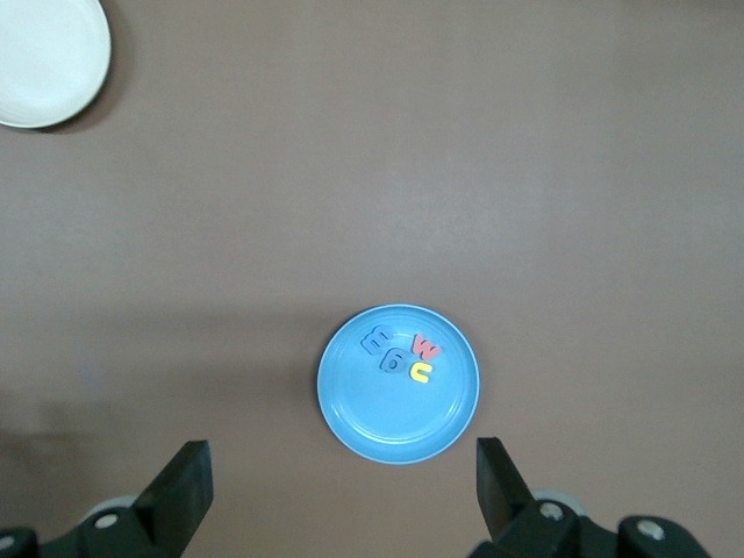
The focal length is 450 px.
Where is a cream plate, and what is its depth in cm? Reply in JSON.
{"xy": [55, 41], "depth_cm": 54.3}
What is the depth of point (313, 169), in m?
0.558
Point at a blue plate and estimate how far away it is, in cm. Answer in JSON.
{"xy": [399, 384], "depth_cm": 56.6}
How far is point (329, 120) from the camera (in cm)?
55.6
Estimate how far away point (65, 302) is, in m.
0.559
